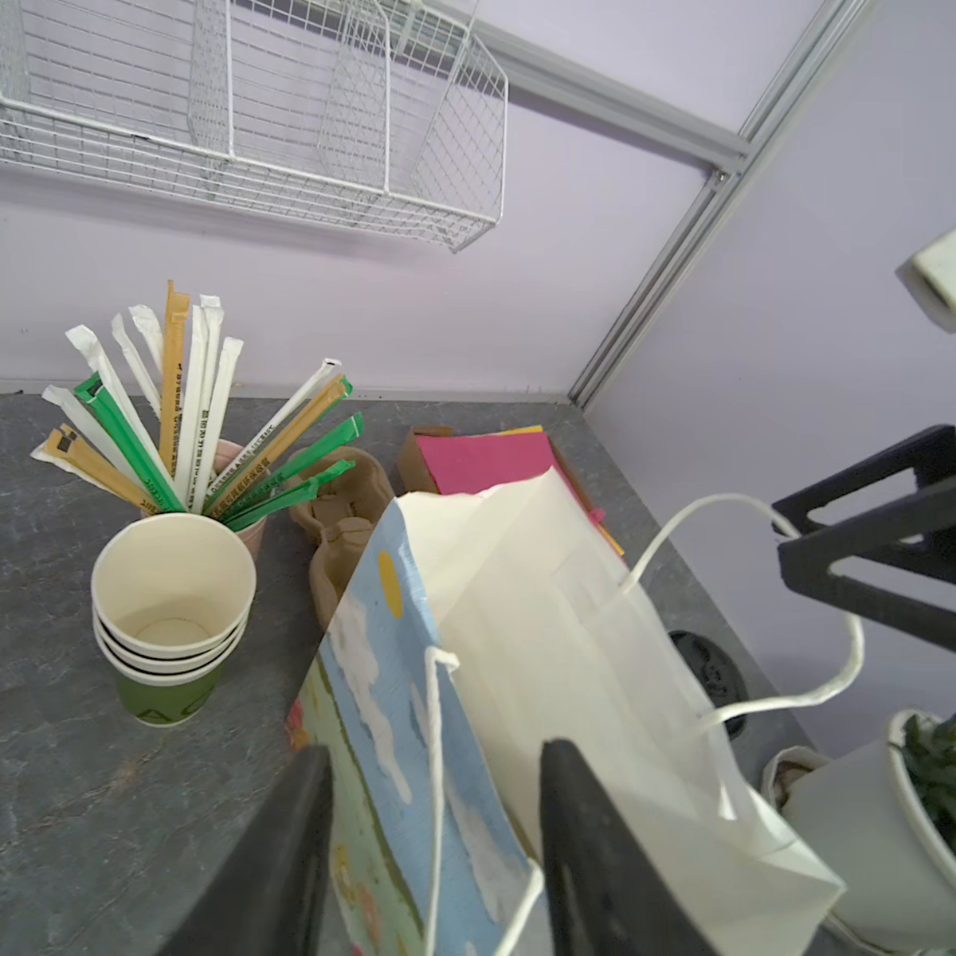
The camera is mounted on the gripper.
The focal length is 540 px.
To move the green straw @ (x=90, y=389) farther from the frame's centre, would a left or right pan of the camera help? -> right
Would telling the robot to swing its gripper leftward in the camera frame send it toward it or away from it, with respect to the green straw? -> toward it
